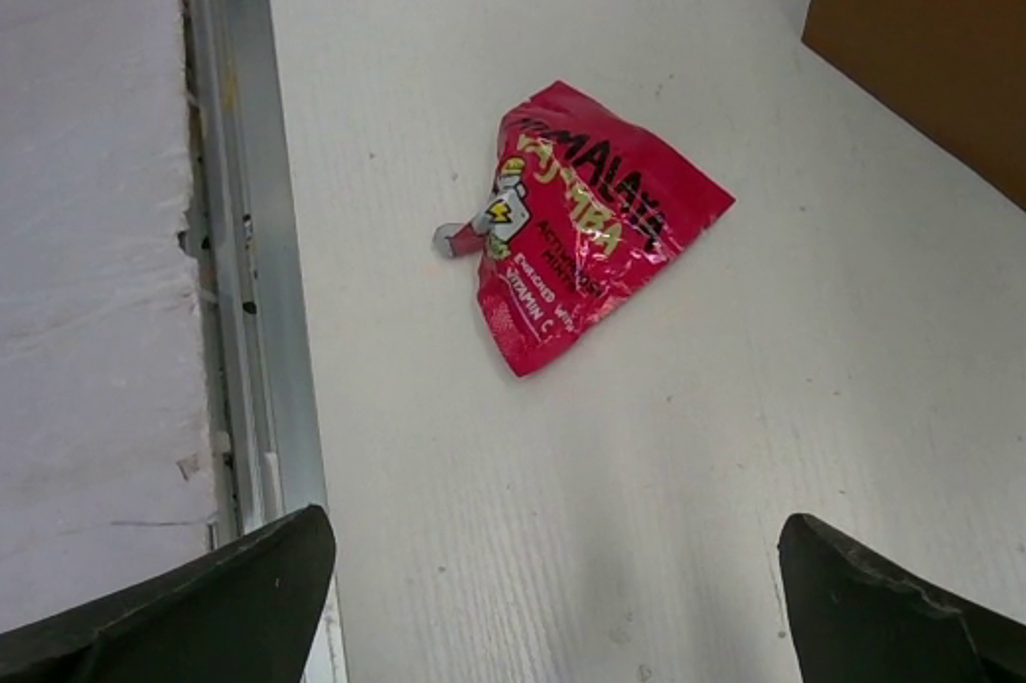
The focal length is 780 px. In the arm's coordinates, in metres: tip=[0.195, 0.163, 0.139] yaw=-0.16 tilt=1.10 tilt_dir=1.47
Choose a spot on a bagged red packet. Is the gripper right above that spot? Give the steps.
Bagged red packet: pixel (592, 206)
Going straight down, the gripper lands at: (611, 567)
Gap right in the image ≈ -0.006 m
Gap up in the image ≈ 0.129 m
Image right, in the arm's axes = (cos(yaw), sin(yaw)) = (cos(-0.16), sin(-0.16)) = (0.987, -0.159)
Image up, in the arm's axes = (-sin(yaw), cos(yaw)) = (0.159, 0.987)
Move = gap right × image right + gap up × image up = -0.006 × (0.987, -0.159) + 0.129 × (0.159, 0.987) = (0.015, 0.128) m
New position = tip + move = (0.195, 0.163) + (0.015, 0.128) = (0.210, 0.291) m
Distance to move = √(0.015² + 0.128²) = 0.129 m
Lined up (within 0.02 m)? 0.129 ≥ 0.02, so no
